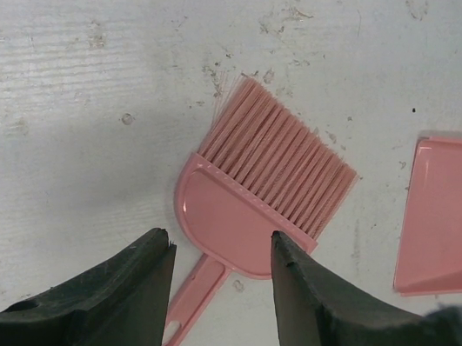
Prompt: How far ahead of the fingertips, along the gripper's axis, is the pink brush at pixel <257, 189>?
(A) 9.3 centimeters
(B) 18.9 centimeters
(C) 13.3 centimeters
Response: (A) 9.3 centimeters

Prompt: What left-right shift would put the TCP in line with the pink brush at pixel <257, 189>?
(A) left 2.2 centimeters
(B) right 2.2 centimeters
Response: (B) right 2.2 centimeters

